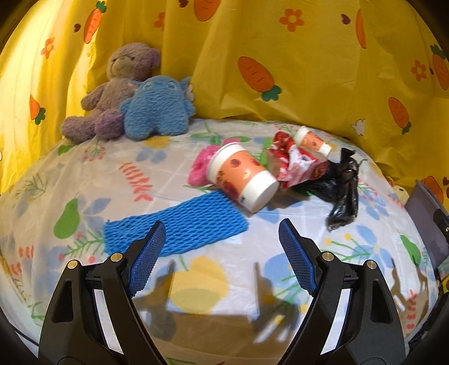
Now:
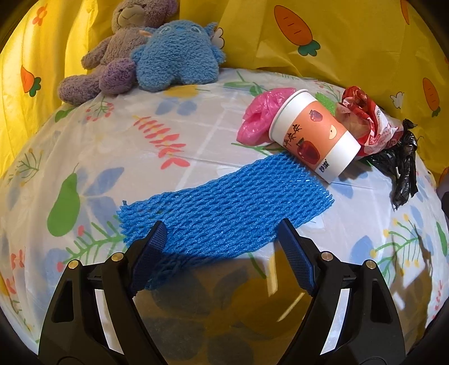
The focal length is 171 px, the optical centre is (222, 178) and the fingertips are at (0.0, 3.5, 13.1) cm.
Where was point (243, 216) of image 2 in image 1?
[176, 234]
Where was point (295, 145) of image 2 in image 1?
[222, 185]
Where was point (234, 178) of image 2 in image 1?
[176, 208]
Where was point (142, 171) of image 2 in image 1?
[122, 202]
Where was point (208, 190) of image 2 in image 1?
[157, 215]
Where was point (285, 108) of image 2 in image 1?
[215, 159]
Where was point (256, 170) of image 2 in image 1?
[191, 203]
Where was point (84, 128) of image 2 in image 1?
[83, 166]
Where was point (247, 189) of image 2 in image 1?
[181, 216]
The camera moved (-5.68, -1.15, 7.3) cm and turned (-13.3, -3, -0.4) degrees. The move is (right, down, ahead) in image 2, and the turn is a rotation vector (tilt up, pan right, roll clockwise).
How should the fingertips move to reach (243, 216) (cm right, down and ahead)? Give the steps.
Same point in image 1: (176, 234)
Lens distortion: small
Without the rotation = (176, 234) rotated by (13.3, 3, 0.4) degrees = (187, 192)
Shift in x = 187 − 243 = -56 px
Pixels from centre = 187 − 222 = -35 px
Depth = (focal length × move right − pixels from centre × move ahead) / shift = (171 × (-5.68) − (-35) × 7.3) / (-56) = (-971.28 − (-255.5)) / (-56) = -715.78 / (-56) = 12.8 cm
Right of the camera = (x − centre x) × depth / focal length = (243 − 222) × 12.8 / 171 = 1.6 cm
Down from the camera = (y − centre y) × depth / focal length = (216 − 178) × 12.8 / 171 = 2.8 cm
From the fingertips = (right, down, depth) − fingertips = (1.6, 2.8, 12.8) − (0.0, 3.5, 13.1) = (1.6, -0.7, -0.3) cm
Would the fingertips close on that exact spot? yes
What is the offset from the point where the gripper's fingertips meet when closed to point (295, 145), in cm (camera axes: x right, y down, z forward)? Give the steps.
Same point in image 1: (222, 185)
Lens distortion: too large to triangulate
Depth by eye ≈ 15.0 cm
Right of the camera ≈ 7.0 cm
Down from the camera ≈ -3.2 cm
From the fingertips = (right, down, depth) − fingertips = (7.0, -3.2, 15.0) − (0.0, 3.5, 13.1) = (7.0, -6.7, 1.9) cm
Would the fingertips close on that exact spot? no
